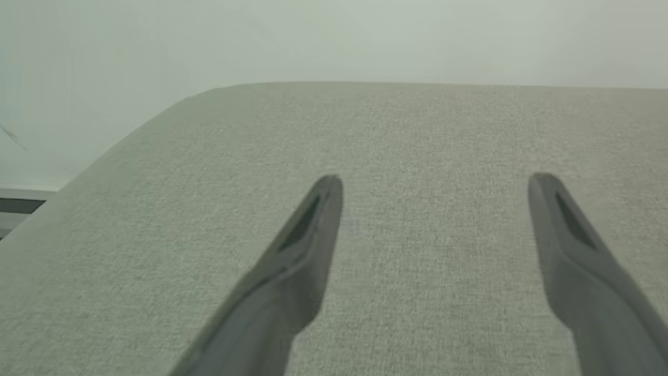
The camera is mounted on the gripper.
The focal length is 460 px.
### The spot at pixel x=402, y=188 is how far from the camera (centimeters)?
29.9 cm.

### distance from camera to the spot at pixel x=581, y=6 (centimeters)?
53.0 cm.

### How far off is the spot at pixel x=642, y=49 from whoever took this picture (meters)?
0.538 m.

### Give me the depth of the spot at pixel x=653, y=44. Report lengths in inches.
20.9 in.

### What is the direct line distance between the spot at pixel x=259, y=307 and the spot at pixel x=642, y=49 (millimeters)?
656 mm.

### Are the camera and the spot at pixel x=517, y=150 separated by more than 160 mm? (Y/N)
Y.

